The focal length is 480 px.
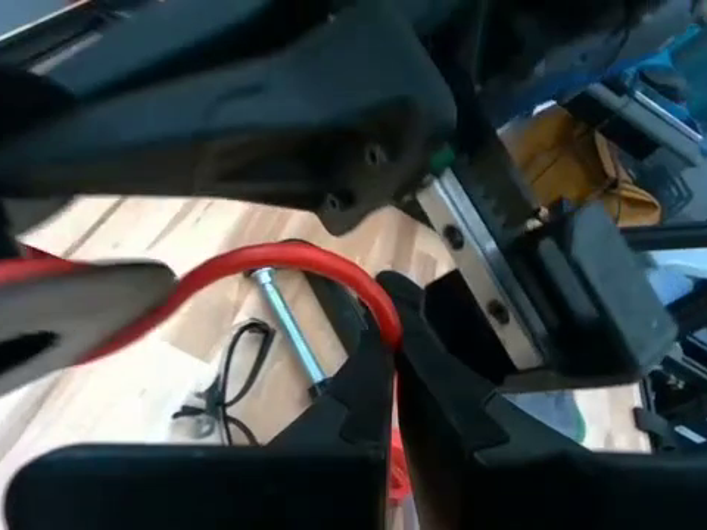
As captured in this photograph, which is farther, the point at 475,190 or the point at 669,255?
the point at 669,255

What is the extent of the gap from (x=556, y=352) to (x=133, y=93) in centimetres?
10.0

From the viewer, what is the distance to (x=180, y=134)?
0.085m

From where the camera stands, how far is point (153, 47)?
8.7 cm

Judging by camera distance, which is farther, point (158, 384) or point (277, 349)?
point (277, 349)

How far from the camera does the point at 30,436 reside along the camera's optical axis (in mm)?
266

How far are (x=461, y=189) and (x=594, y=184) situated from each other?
1.246 meters

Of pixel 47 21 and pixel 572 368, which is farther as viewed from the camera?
pixel 47 21

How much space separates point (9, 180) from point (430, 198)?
85 mm

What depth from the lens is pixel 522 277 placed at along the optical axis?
0.361 ft

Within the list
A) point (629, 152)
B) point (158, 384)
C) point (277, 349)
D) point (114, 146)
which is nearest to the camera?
point (114, 146)

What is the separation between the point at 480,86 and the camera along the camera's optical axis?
0.370ft

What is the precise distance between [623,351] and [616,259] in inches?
0.68

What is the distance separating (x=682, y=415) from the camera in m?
0.640

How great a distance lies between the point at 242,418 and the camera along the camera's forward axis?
1.079ft

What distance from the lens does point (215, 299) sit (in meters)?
0.372

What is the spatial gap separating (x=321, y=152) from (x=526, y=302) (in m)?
0.059

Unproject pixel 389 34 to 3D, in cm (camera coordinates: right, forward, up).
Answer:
(0.7, 8.8, 4.3)

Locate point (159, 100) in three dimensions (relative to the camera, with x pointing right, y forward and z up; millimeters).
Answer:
(-35, 85, 30)

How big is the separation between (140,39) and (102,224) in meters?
0.318

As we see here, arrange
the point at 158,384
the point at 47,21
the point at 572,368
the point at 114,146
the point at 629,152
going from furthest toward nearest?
the point at 629,152, the point at 47,21, the point at 158,384, the point at 572,368, the point at 114,146

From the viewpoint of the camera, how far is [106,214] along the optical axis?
1.219 ft

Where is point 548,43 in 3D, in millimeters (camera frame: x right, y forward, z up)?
(47, 118, 54)
